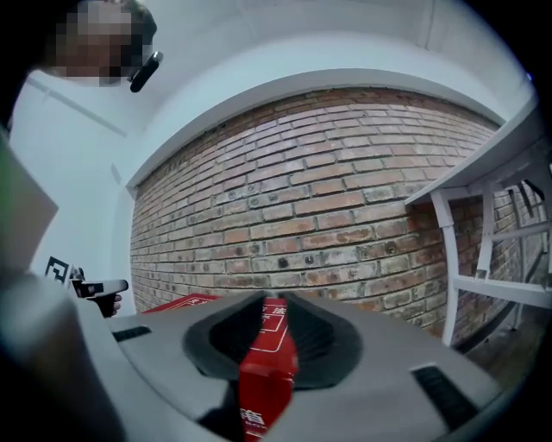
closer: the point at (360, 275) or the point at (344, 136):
The point at (360, 275)
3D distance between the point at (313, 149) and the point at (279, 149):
14.1 centimeters
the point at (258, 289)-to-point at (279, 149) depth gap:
8.1 centimeters
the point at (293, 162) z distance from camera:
47.8 centimeters
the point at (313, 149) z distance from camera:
46.5 centimeters
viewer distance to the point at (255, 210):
49.3 centimeters
